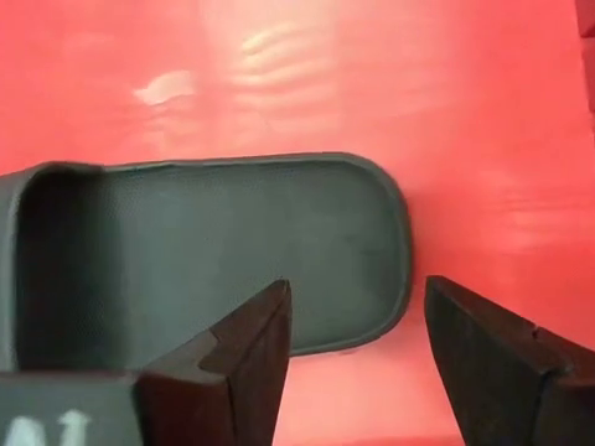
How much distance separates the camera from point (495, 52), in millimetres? 163 millimetres
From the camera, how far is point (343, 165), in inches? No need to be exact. 6 inches
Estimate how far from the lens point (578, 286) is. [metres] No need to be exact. 0.15 metres
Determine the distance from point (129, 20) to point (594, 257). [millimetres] 233 millimetres
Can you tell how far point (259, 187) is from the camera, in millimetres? 168 millimetres
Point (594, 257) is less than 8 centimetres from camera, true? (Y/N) N
